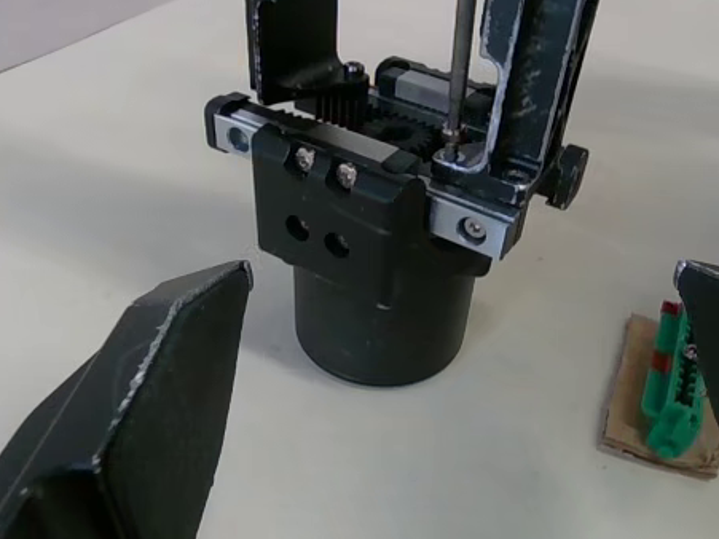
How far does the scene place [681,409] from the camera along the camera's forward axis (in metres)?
0.14

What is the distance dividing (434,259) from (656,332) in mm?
84

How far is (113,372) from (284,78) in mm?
91

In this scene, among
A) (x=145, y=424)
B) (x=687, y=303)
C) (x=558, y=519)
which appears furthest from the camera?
(x=558, y=519)

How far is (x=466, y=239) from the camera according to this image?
120 millimetres

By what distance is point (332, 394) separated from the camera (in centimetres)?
16.0

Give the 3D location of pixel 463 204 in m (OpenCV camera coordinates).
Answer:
(0.019, -0.012, 0.116)

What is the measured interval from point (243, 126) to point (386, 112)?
3.6 centimetres

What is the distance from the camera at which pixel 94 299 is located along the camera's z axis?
0.18 m

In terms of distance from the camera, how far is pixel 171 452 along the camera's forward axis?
0.239 ft

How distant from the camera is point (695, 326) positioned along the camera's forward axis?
0.305 feet

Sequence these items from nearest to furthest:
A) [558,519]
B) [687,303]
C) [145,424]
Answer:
[145,424] → [687,303] → [558,519]

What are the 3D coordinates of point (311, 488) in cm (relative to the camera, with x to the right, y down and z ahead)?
(-1.0, 4.7, 13.9)

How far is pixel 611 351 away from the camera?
0.17 metres

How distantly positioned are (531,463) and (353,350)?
4.9 cm

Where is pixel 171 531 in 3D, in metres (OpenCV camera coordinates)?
(-0.021, 0.029, 0.073)

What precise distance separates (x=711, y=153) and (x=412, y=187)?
208 mm

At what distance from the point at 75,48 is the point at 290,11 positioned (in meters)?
0.23

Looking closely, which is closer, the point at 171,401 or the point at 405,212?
the point at 171,401

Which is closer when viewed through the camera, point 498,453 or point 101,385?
point 101,385

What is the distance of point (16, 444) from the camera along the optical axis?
6.4 cm

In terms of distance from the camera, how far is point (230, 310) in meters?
0.09
